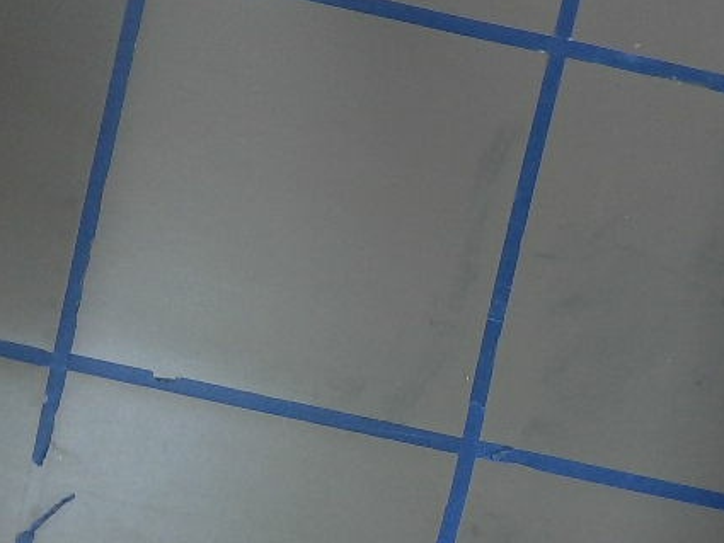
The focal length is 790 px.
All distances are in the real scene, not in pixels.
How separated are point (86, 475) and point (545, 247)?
1.005 feet

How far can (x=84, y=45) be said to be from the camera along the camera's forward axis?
479mm

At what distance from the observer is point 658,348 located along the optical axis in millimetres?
456

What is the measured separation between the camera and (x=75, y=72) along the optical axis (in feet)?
1.57

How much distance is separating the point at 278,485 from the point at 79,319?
0.15 m

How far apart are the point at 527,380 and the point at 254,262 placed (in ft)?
0.58

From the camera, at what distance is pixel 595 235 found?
0.46 meters

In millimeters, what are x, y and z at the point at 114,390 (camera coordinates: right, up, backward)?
(-147, -71, -477)

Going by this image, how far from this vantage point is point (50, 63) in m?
0.48

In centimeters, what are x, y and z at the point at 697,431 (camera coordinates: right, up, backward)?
(20.0, -9.6, -45.4)

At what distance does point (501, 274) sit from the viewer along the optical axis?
46.2cm

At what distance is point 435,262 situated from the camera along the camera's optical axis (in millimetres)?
465

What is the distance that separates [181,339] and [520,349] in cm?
20.2

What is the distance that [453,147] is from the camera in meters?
0.46

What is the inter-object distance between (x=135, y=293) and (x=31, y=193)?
8.5 cm

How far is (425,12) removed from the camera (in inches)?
18.33

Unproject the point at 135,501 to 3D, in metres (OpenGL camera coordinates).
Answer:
(-0.136, -0.138, -0.477)

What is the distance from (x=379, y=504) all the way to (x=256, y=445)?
82mm
